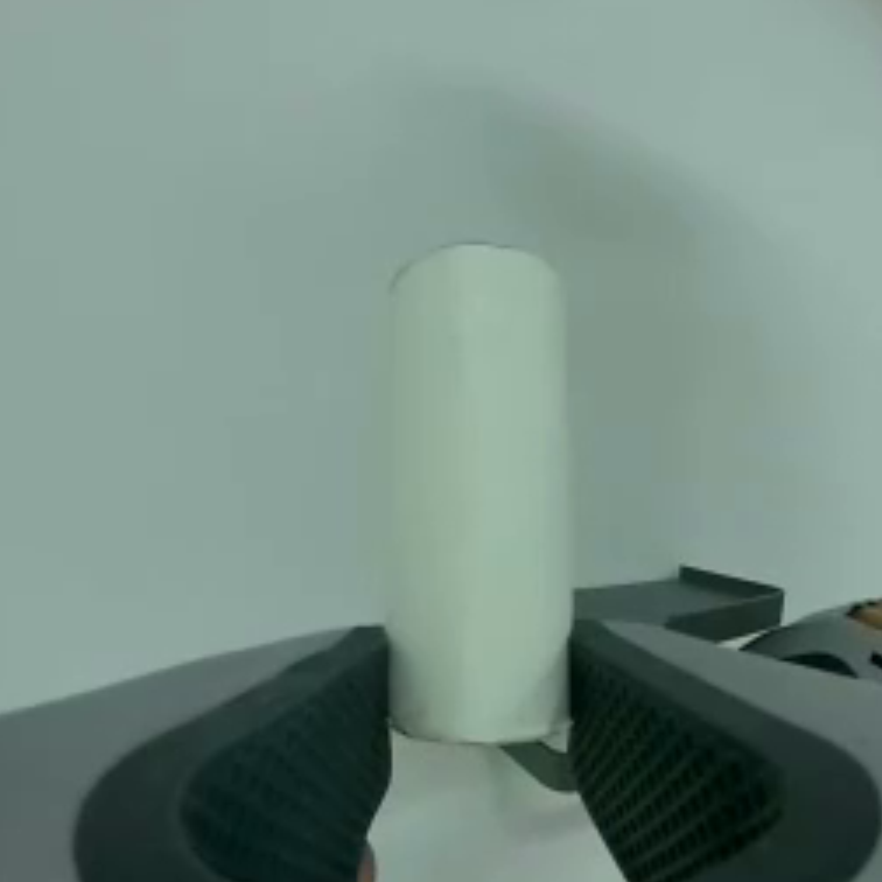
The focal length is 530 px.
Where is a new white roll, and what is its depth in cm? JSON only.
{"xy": [477, 316], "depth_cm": 10.8}
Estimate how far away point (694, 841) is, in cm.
6.1
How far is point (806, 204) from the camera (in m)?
0.502
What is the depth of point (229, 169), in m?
0.254
